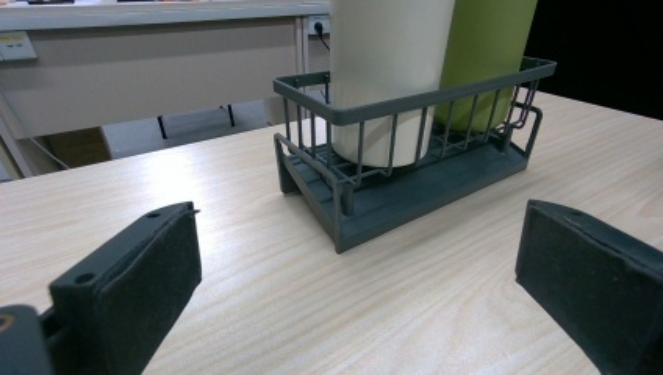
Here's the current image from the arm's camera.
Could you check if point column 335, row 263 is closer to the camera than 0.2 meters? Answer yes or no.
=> no
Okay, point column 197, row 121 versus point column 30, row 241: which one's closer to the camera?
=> point column 30, row 241
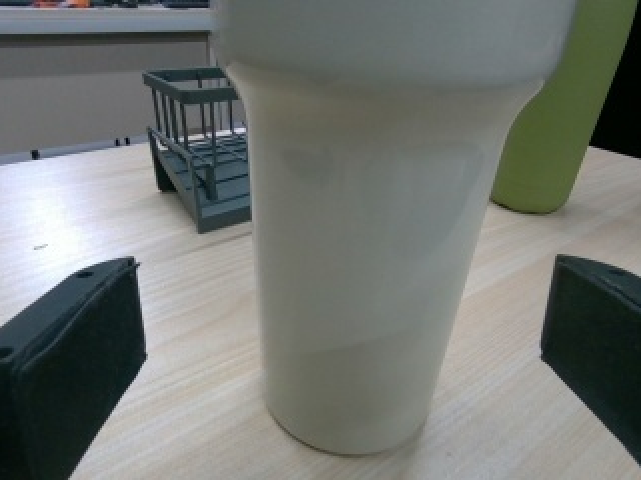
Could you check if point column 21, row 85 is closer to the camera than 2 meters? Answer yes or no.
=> yes
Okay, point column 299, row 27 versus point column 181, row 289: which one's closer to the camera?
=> point column 299, row 27
